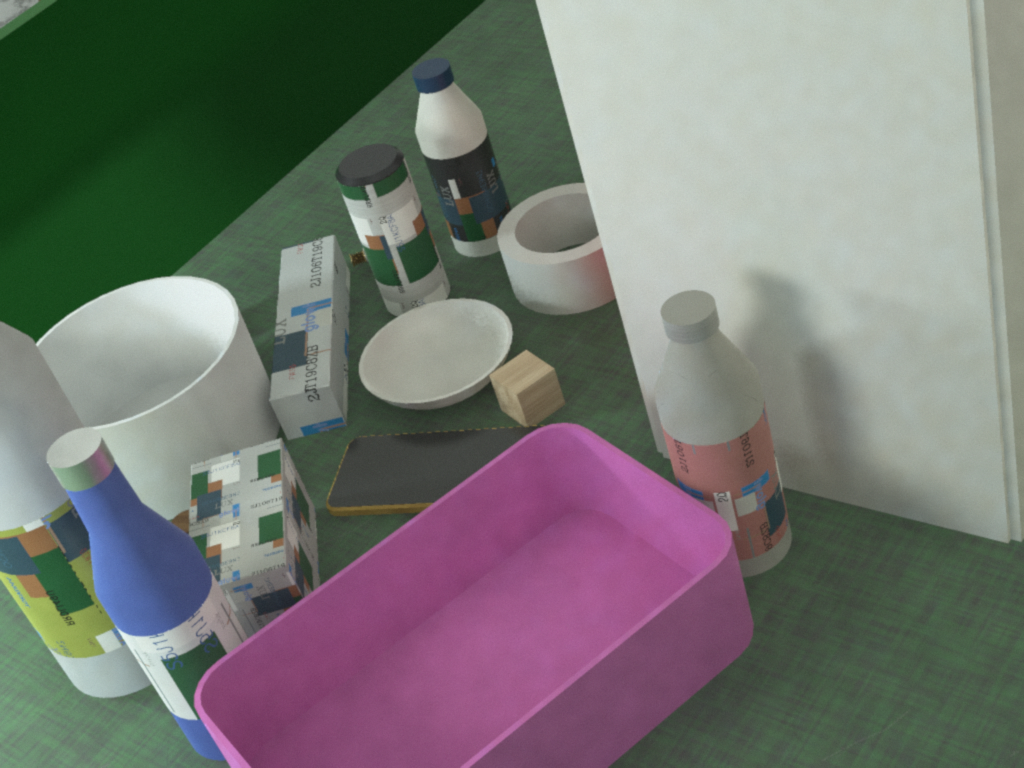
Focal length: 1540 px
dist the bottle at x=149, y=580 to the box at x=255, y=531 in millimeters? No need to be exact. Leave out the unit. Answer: 137
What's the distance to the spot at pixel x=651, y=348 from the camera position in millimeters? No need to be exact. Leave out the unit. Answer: 952
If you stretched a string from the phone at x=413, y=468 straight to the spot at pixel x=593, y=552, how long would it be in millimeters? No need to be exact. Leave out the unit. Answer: 160
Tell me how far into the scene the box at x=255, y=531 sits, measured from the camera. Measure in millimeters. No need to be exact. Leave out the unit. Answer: 962
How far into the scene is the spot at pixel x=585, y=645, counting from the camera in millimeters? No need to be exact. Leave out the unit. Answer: 911
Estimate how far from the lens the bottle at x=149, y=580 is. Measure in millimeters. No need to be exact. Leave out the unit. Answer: 830
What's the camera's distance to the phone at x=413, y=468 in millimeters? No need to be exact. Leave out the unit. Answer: 1063
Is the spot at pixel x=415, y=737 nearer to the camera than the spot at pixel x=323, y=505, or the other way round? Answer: spot at pixel x=415, y=737
